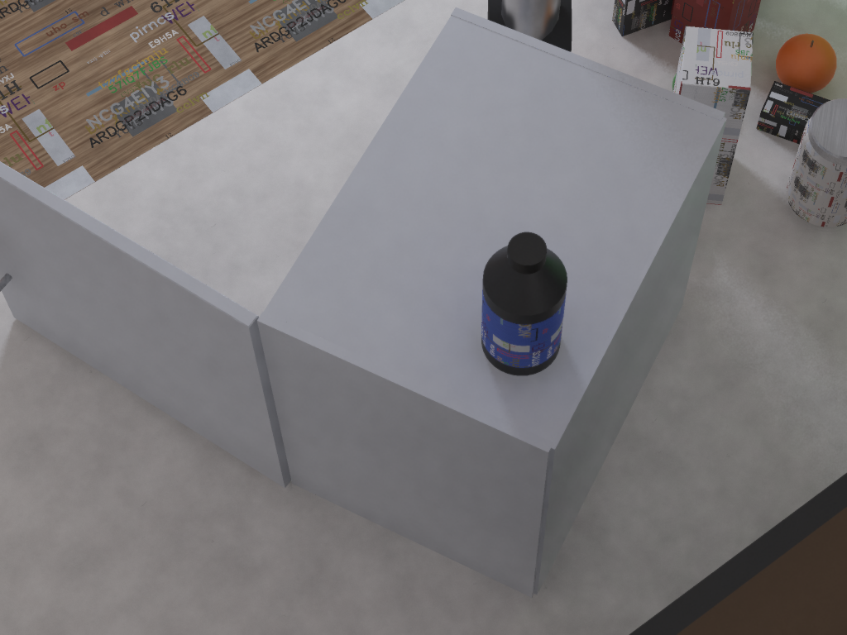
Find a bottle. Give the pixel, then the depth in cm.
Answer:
(523, 306), 132.0 cm

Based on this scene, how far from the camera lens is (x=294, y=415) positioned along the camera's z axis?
1587mm

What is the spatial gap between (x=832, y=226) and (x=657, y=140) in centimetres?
43.4

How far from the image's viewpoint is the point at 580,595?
1688 mm

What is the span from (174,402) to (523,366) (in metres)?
0.481

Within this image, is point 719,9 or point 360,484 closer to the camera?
point 360,484

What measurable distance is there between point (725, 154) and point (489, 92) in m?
0.373

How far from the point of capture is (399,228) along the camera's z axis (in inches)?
58.52

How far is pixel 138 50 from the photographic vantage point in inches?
111.85

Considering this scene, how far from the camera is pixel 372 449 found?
1.563 meters

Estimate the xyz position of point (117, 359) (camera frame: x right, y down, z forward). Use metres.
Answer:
(-0.314, 0.043, 1.741)

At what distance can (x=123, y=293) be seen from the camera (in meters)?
1.567

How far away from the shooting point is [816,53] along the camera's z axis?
1927mm

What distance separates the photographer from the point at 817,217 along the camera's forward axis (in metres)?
1.868

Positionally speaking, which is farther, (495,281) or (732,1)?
(732,1)

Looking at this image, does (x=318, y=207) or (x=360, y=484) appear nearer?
(x=360, y=484)

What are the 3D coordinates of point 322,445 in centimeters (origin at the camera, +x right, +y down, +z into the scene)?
(-9.6, 12.1, 161.7)

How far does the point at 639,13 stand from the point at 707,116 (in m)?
0.489
